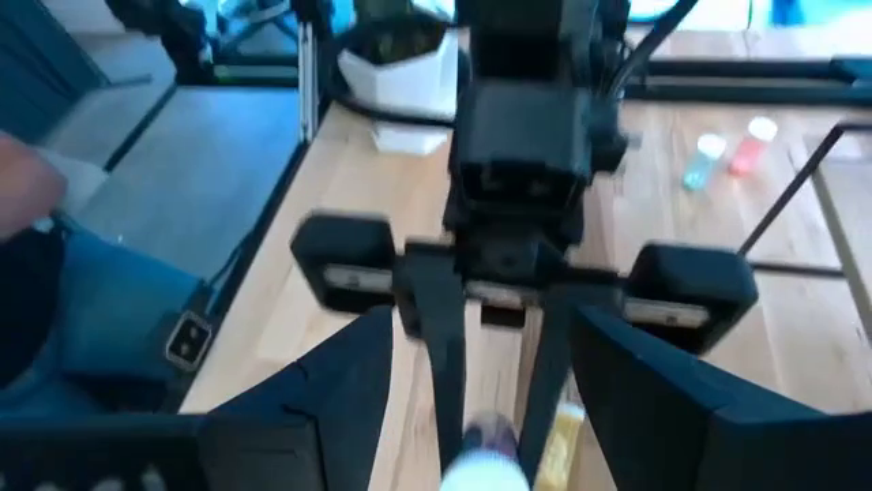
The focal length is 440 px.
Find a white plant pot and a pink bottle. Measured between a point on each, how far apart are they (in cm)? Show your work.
White plant pot: pixel (410, 86), depth: about 49.5 cm
Pink bottle: pixel (760, 128), depth: about 47.3 cm
Offset across the image: about 38.3 cm
Depth offset = 49.5 - 47.3 = 2.2 cm
Straight-line distance = sqrt(offset across the image^2 + depth offset^2) = sqrt(38.3^2 + 2.2^2) = 38.4 cm
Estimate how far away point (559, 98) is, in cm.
14.4
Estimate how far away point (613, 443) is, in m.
0.084
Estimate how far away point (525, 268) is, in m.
0.171
